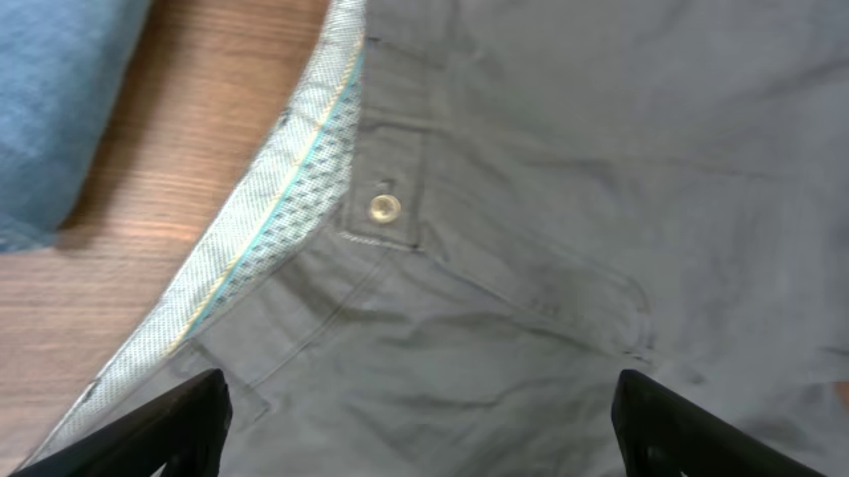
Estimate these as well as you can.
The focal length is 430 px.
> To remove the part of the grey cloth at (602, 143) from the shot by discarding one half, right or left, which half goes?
Right
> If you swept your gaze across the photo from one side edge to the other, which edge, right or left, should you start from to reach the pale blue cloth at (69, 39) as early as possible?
Left
